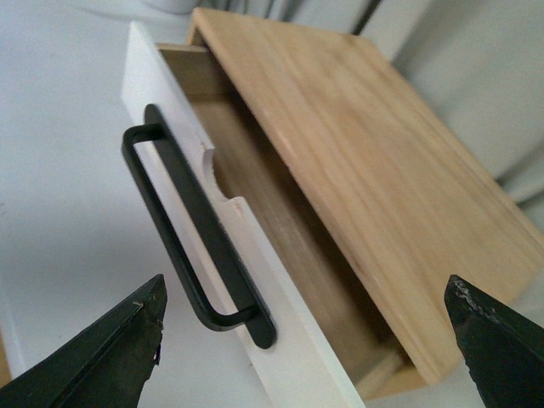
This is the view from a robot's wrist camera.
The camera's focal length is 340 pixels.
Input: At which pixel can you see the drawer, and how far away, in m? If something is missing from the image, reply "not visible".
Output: [289, 341], 0.201 meters
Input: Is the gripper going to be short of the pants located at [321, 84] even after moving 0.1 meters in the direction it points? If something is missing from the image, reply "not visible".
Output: not visible
